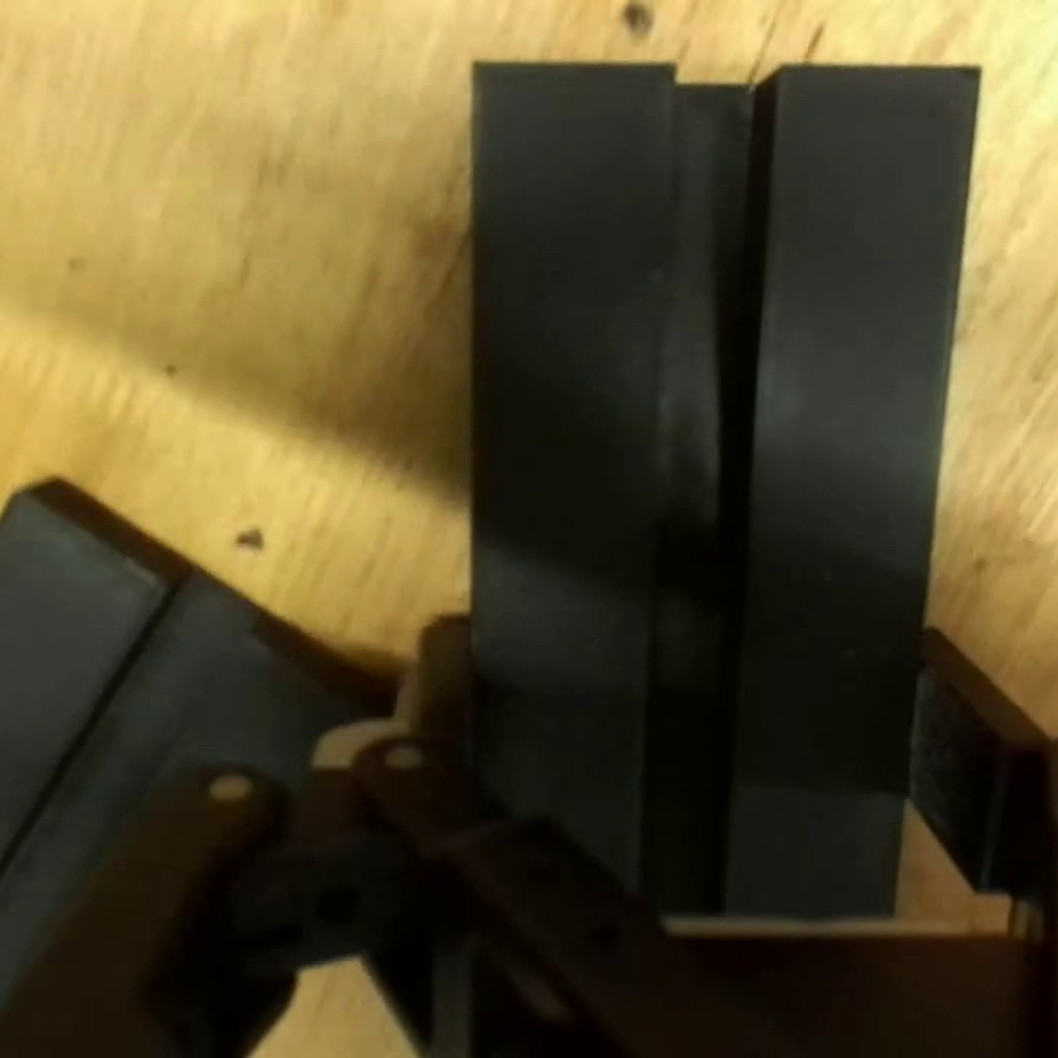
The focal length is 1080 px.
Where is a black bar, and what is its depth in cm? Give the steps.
Pixel: (861, 130)
Endpoints: (752, 487), (935, 494)
Span in pixels = √((935 − 752)² + (494 − 487)²) = 183 px
True span ≈ 2.5 cm
Distance from the camera = focal length × true span ÷ span in pixels = 1080 × 2.5 ÷ 183 = 14.8 cm
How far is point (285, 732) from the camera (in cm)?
16.6
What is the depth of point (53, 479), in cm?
16.6
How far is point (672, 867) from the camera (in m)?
0.169
